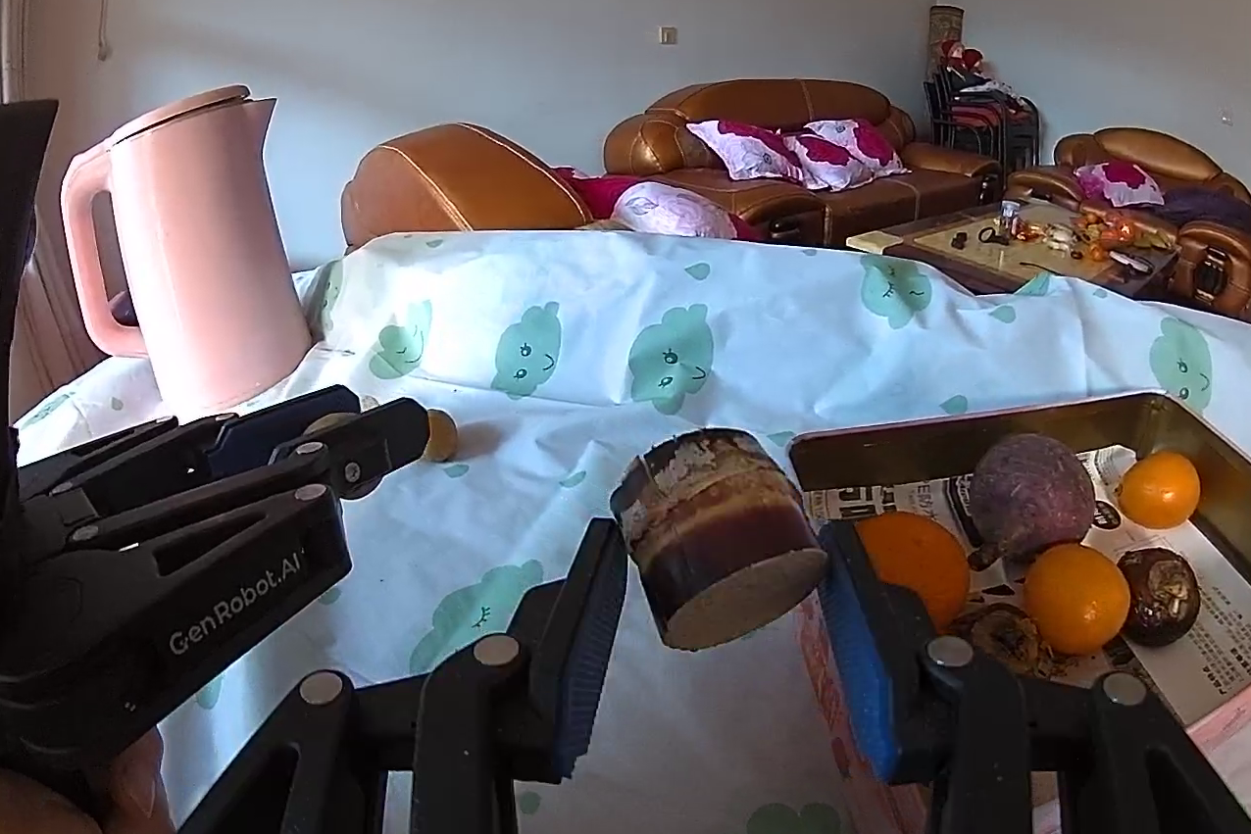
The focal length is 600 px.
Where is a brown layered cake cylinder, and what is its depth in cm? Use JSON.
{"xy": [718, 534], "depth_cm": 9.8}
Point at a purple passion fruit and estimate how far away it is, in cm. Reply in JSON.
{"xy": [1031, 490], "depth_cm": 18.6}
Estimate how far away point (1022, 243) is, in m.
1.677
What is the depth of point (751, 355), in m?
0.311
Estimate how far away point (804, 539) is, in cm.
10.0
